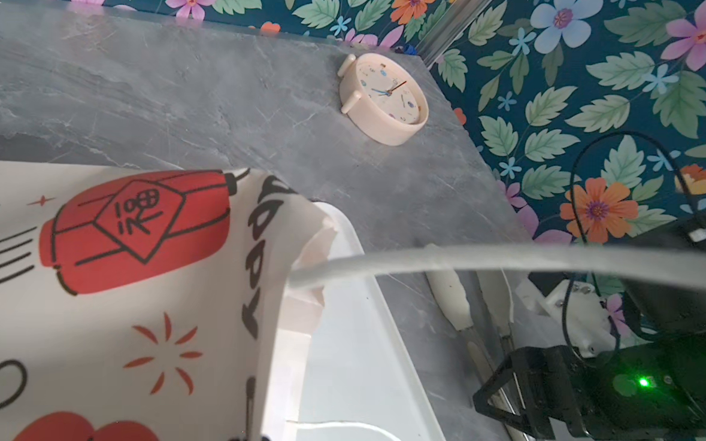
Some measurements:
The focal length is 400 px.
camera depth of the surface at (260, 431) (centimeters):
8.6
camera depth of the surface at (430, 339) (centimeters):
45.3
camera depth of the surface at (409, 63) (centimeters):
73.9
